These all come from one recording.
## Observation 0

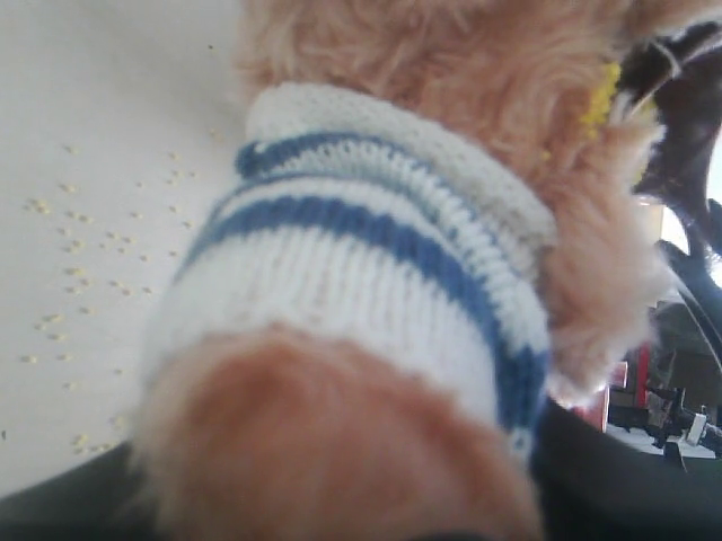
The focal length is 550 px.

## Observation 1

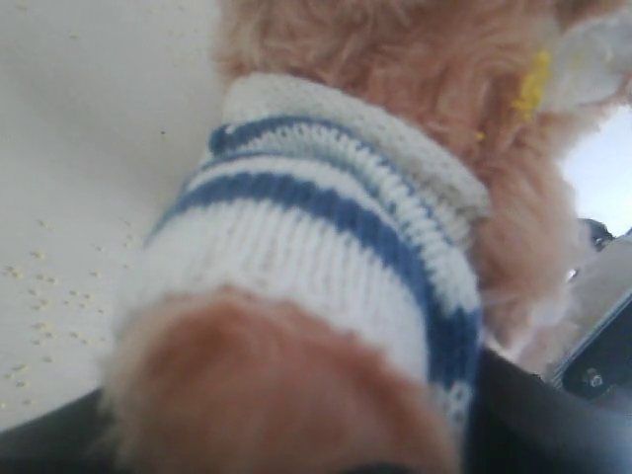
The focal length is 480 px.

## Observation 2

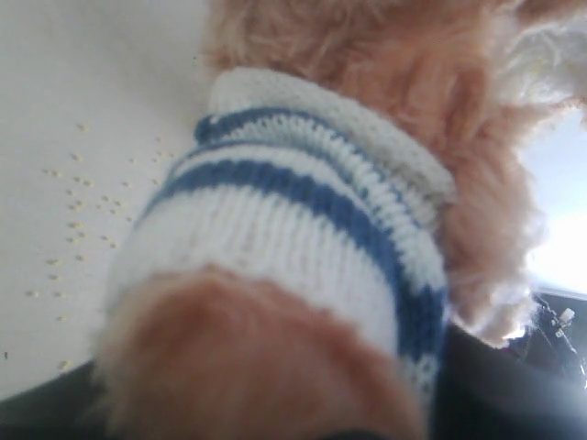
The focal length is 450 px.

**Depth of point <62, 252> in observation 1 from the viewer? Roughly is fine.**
18 cm.

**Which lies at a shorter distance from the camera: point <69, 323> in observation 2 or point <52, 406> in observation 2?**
Point <52, 406> in observation 2.

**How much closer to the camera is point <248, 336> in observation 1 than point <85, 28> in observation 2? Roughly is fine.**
10 cm.

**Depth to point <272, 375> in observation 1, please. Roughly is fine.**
6 cm.

